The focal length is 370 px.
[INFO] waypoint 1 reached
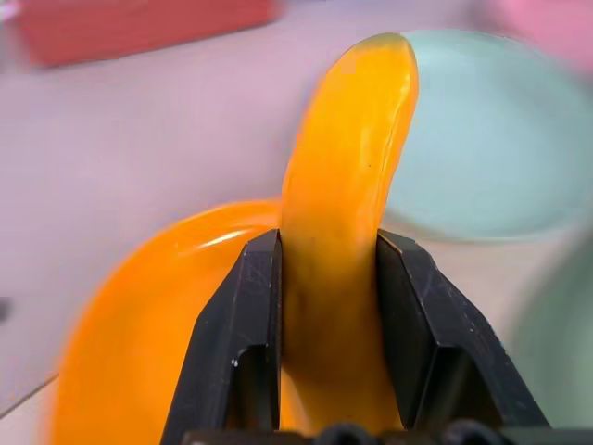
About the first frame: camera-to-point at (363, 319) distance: 0.079 m.
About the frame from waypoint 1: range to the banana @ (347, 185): 0.080 m.
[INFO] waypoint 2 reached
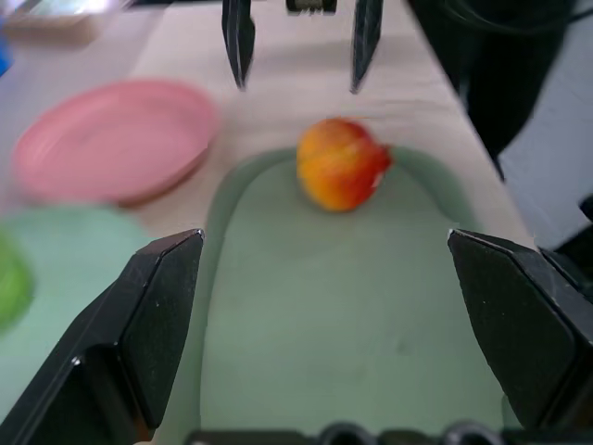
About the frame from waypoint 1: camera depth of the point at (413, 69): 0.091 m.
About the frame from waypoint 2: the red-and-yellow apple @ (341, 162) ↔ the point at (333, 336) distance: 0.115 m.
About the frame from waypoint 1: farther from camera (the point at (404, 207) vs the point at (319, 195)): The point at (404, 207).
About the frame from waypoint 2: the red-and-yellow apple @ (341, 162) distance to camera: 0.254 m.
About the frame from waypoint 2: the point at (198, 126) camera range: 0.368 m.
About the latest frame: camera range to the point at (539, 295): 0.066 m.
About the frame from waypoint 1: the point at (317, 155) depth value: 0.085 m.
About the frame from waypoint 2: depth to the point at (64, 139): 0.373 m.
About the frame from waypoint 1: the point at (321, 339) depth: 0.079 m.
